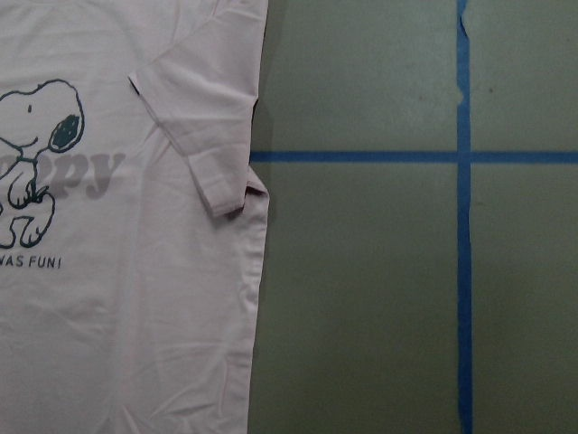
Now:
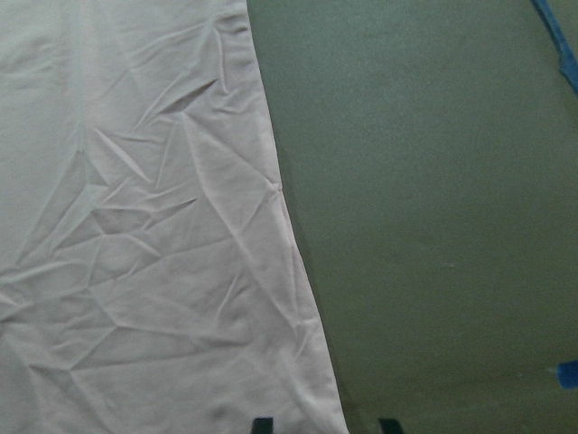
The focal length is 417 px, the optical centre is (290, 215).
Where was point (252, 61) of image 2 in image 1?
[244, 398]
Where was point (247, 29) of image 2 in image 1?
[248, 366]
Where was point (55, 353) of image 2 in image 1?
out of view
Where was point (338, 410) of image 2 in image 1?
out of view
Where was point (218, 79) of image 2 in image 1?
[217, 403]
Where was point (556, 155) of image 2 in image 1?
out of view
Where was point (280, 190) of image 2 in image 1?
out of view
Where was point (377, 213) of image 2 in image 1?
out of view
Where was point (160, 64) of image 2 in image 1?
[179, 367]
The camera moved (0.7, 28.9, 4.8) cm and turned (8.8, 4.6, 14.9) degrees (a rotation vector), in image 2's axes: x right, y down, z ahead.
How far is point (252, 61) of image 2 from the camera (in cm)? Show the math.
In image 1: (244, 398)
Lens distortion: small
Without the rotation = (244, 398) rotated by (-8.8, -4.6, -14.9) degrees = (267, 493)
Shift in y = 493 − 61 = 432 px
Pixels from centre = 493 − 215 = 278 px
Depth = (focal length × move down − pixels from centre × move ahead) / shift = (417 × 28.9 − 278 × 4.8) / 432 = (12051.3 − 1334.4) / 432 = 10716.9 / 432 = 24.8 cm
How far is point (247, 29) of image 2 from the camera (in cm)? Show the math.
In image 1: (248, 366)
Lens distortion: small
Without the rotation = (248, 366) rotated by (-8.8, -4.6, -14.9) degrees = (262, 455)
Shift in y = 455 − 29 = 426 px
Pixels from centre = 455 − 215 = 240 px
Depth = (focal length × move down − pixels from centre × move ahead) / shift = (417 × 28.9 − 240 × 4.8) / 426 = (12051.3 − 1152) / 426 = 10899.3 / 426 = 25.6 cm
